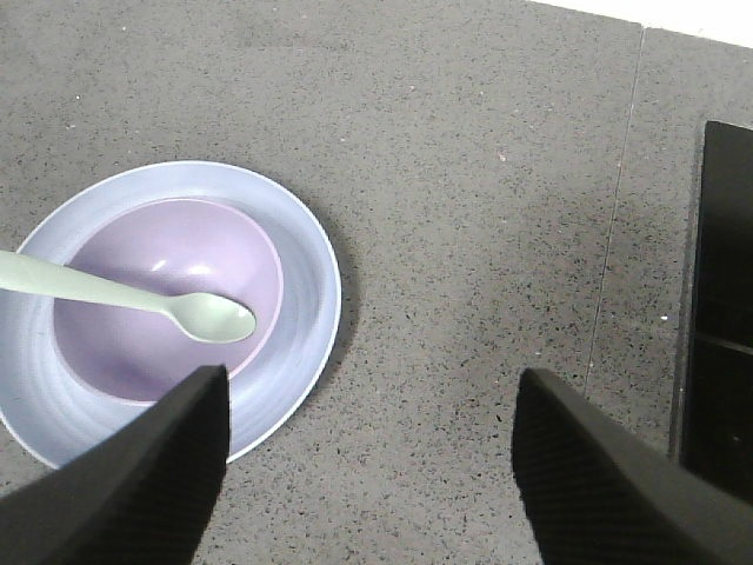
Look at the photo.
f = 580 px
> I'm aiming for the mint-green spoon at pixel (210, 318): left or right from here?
Going by the photo, left.
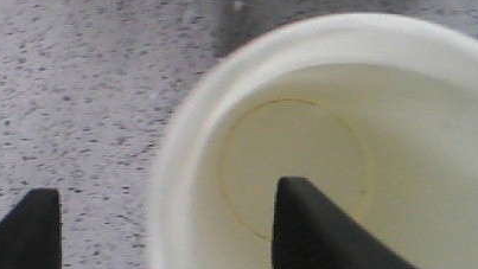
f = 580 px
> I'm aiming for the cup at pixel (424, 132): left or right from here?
Going by the photo, right.
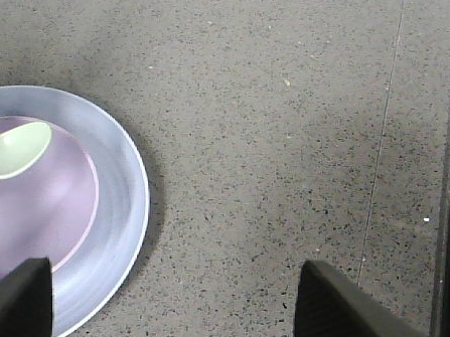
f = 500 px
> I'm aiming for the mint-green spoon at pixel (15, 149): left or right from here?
Going by the photo, left.
